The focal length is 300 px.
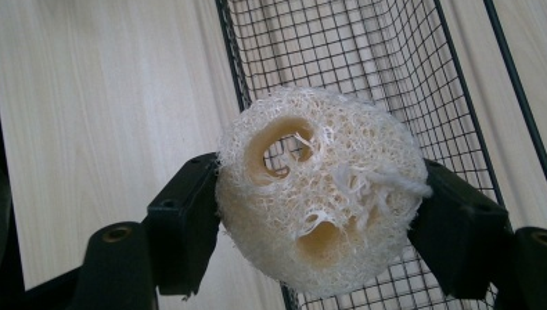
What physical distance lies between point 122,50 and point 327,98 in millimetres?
284

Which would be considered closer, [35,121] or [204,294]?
[204,294]

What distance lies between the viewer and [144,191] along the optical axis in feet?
0.923

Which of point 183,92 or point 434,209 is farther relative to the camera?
point 183,92

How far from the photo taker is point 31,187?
0.290m

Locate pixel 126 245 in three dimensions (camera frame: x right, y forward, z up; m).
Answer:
(-0.030, 0.062, -0.018)

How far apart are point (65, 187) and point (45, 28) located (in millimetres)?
164

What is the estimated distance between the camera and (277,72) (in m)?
0.282

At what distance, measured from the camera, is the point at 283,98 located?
8.5 cm

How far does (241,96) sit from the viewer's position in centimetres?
20.0

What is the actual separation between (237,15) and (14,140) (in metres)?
0.248

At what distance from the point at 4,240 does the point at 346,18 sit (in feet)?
1.538

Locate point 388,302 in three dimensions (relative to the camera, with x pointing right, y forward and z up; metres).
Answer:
(0.098, 0.255, -0.126)

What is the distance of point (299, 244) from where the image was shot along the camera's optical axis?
8.2 centimetres

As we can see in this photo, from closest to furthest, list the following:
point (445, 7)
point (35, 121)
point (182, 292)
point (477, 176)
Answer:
point (182, 292) < point (477, 176) < point (445, 7) < point (35, 121)

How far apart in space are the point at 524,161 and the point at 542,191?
29 mm

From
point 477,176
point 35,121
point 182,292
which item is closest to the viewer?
point 182,292

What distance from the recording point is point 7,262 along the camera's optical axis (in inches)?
14.64

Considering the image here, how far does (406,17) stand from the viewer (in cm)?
27.6

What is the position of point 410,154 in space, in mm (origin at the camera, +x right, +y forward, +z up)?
(37, 80, 0)

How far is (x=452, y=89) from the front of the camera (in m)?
0.265

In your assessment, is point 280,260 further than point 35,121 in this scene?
No

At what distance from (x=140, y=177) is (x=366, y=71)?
9.13 inches
